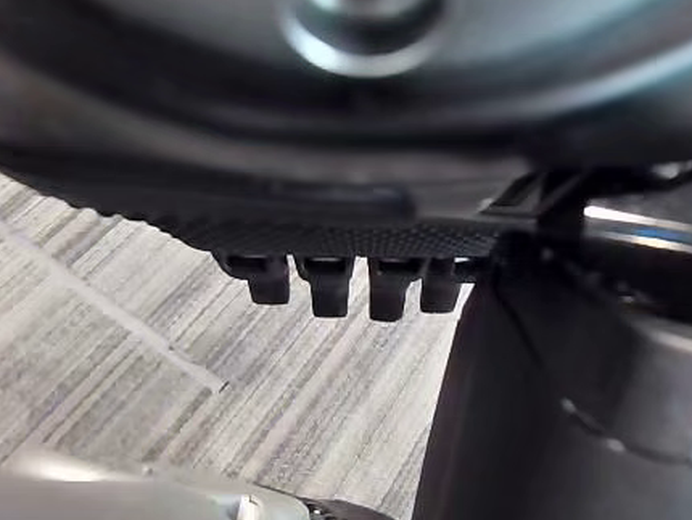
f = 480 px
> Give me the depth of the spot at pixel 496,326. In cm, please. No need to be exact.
6 cm or so.
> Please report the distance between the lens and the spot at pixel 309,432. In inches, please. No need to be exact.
Approximately 21 in.
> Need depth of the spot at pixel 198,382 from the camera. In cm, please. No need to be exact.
I'd estimate 54 cm.
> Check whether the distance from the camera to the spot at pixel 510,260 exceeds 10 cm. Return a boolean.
false
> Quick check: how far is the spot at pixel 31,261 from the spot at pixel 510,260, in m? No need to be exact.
I'd say 0.64 m.
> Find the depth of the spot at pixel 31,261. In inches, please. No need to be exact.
Depth: 23 in.
